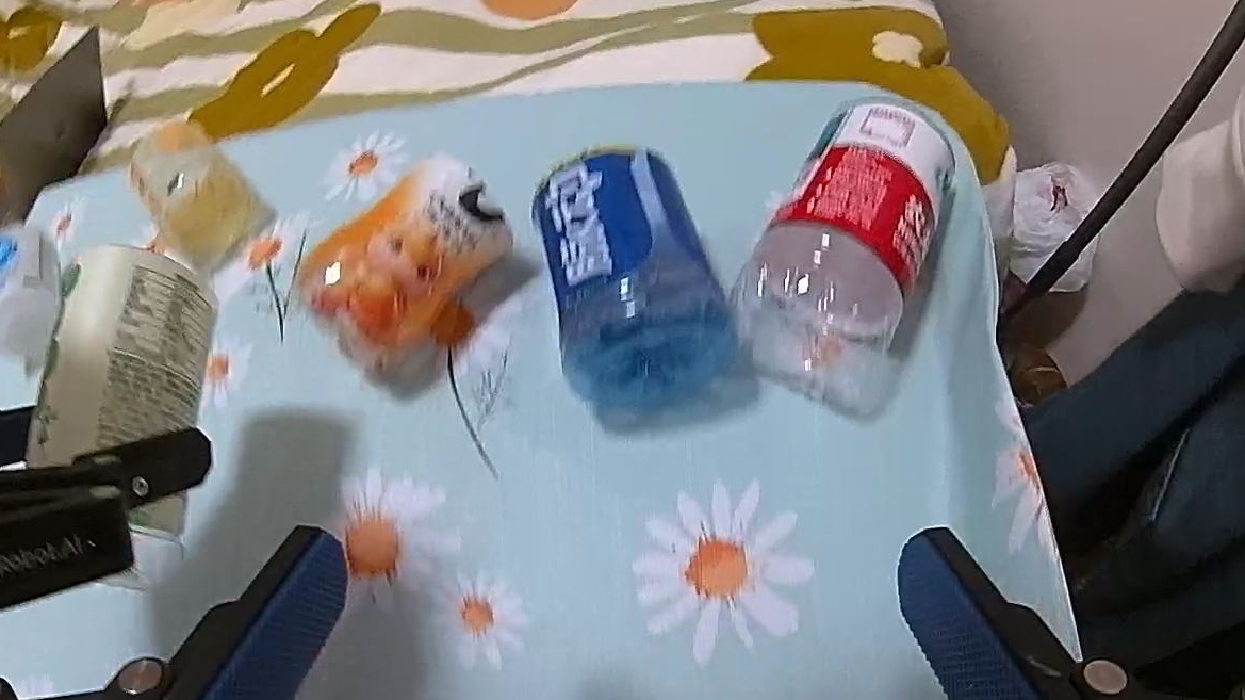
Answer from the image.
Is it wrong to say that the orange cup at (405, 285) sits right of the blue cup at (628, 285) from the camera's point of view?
Yes
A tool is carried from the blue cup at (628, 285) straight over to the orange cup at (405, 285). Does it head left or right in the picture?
Left
